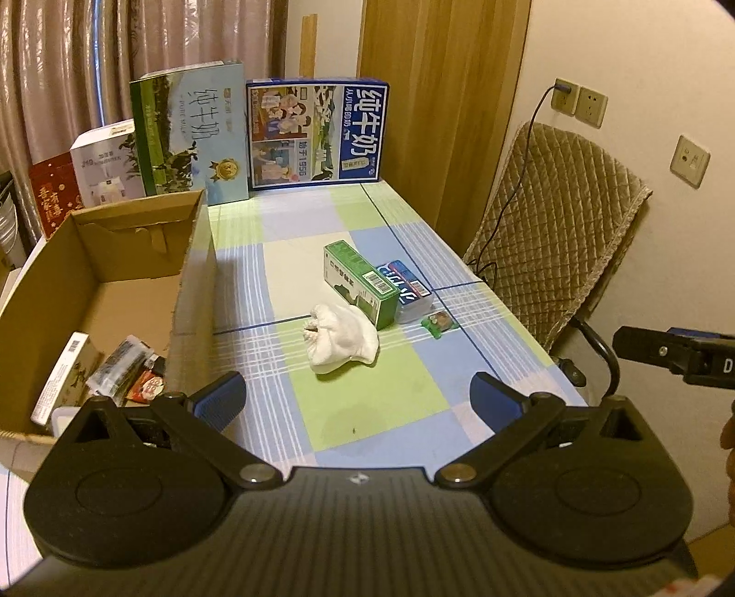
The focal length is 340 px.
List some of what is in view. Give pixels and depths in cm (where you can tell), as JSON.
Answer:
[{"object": "green box", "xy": [359, 283], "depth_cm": 40.0}, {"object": "blue packet", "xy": [409, 294], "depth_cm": 42.2}, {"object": "white carton", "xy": [61, 376]}, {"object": "checkered table", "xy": [294, 220], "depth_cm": 58.8}, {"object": "open cardboard box", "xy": [191, 294], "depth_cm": 28.1}, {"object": "small green snack packet", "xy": [440, 322], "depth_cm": 41.3}]

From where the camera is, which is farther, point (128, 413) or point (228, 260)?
point (228, 260)

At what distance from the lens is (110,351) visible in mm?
337

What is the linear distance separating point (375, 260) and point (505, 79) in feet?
2.40

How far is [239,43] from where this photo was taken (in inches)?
43.72

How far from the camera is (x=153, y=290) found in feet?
1.39

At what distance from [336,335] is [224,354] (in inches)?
5.26

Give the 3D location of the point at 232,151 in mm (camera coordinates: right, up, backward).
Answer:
(-231, 255, -561)

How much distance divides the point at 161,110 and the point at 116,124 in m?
0.12

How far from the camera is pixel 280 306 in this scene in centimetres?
43.1

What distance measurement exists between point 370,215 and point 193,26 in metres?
1.18

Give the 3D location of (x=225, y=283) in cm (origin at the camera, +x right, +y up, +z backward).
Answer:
(-18.7, 1.2, -45.5)

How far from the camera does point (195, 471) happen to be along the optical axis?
0.06 metres

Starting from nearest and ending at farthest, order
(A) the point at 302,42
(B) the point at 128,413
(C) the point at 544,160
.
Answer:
(B) the point at 128,413, (C) the point at 544,160, (A) the point at 302,42

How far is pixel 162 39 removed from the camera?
0.94 meters

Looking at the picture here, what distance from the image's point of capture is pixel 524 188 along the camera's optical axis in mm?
831

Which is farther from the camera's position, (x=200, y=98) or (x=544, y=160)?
(x=544, y=160)

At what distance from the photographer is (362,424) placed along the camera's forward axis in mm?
317
